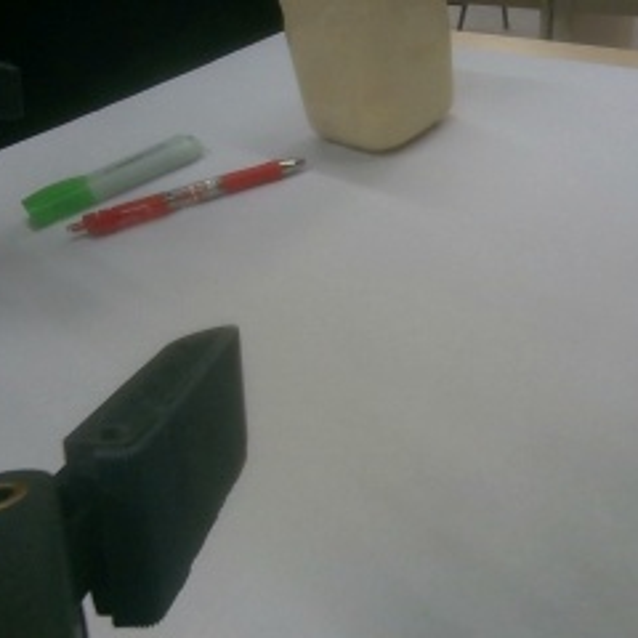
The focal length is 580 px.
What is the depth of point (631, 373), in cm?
21.6
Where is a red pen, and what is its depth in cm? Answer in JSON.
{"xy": [147, 208], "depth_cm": 35.0}
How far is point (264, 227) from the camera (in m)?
0.329
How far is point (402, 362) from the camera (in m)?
0.236
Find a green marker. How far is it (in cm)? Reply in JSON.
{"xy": [75, 192], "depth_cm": 37.0}
